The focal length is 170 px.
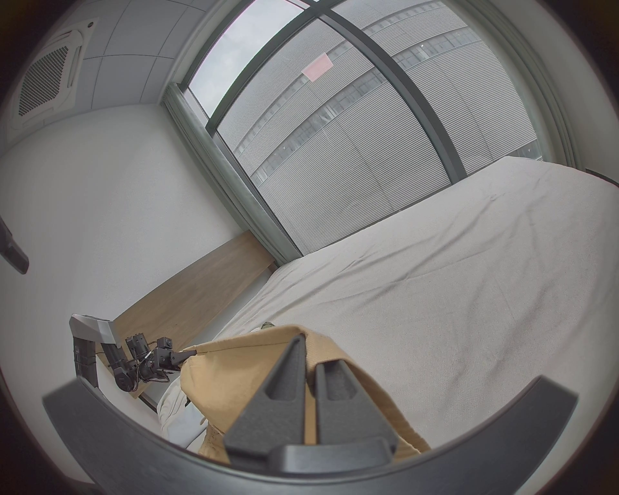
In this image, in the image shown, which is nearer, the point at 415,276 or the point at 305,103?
the point at 415,276

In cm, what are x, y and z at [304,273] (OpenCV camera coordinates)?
(-2.9, 15.8, 102.3)

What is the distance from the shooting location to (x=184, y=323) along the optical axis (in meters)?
0.835

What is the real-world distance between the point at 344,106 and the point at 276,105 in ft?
1.814

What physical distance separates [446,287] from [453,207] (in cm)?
46.5

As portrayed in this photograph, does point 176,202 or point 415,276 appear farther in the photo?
point 176,202

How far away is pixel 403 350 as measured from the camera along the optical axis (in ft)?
0.867

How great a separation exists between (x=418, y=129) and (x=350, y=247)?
0.913m

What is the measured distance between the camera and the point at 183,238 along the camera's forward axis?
1.105m

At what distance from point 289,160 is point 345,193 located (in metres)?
0.540

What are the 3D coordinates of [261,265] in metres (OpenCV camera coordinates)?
(-0.423, 0.158, 1.473)

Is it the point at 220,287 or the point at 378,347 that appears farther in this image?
the point at 220,287

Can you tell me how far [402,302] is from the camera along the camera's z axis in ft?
1.229

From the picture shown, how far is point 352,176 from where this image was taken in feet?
3.769

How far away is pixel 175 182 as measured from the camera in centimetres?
118.7

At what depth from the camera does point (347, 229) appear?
133.4cm

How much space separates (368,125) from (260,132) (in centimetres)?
89.9

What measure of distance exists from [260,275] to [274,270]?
151 mm

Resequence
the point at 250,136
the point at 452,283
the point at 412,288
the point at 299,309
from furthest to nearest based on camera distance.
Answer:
the point at 250,136 > the point at 299,309 > the point at 412,288 > the point at 452,283

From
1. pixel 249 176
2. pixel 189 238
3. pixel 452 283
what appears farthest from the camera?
pixel 249 176

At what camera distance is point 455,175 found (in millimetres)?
777

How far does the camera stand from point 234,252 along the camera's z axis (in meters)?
1.332

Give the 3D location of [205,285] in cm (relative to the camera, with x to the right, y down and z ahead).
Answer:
(-72.5, 26.1, 104.7)
